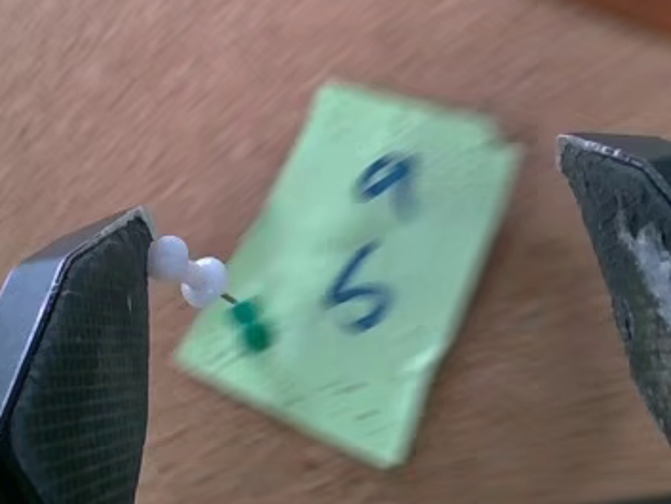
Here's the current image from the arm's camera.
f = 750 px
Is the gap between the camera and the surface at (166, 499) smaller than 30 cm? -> yes
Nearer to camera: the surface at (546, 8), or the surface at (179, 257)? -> the surface at (179, 257)
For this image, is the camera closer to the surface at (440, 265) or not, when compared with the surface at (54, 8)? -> yes
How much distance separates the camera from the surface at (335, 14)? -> approx. 20.8 cm
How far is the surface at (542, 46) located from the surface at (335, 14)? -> approx. 5.7 cm
